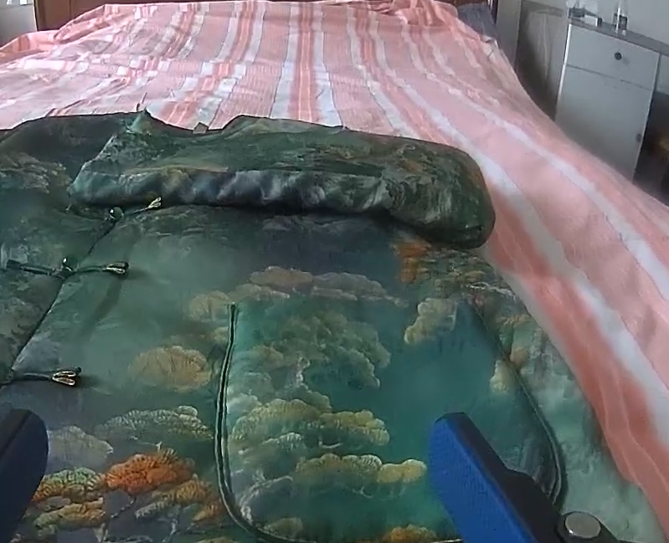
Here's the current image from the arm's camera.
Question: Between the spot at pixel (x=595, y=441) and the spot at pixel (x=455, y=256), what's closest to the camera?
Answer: The spot at pixel (x=595, y=441)

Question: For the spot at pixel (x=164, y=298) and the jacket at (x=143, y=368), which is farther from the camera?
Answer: The spot at pixel (x=164, y=298)

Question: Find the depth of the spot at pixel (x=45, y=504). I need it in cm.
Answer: Roughly 15 centimetres

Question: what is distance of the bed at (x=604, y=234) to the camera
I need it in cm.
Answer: Roughly 49 centimetres

